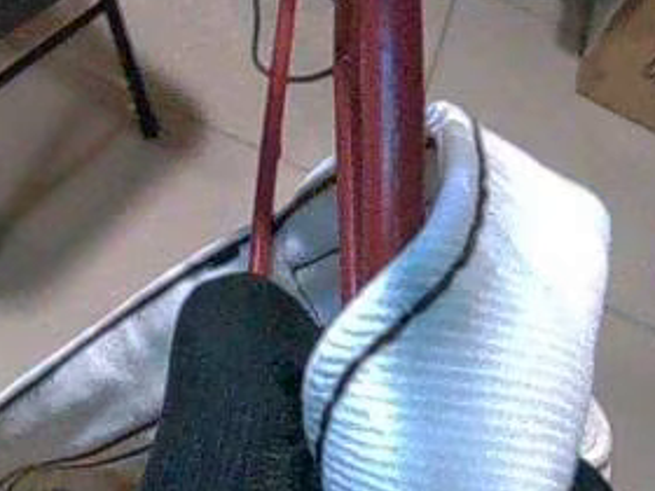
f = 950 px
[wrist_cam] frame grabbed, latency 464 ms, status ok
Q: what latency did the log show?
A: 464 ms
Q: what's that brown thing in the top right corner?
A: it looks like part of a cardboard box.
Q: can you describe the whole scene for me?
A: a black, rounded gripper finger is at the bottom, next to a folded piece of white ribbed fabric with dark trim. shiny red poles rise up behind it, and the floor is pale tile. there's some dark-legged furniture at the upper left and part of a brown box at the upper right.
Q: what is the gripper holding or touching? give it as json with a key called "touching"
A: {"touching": "white ribbed fabric with dark trim"}
Q: between point [66, 181] and the point at [464, 393] which is further from camera
A: point [66, 181]
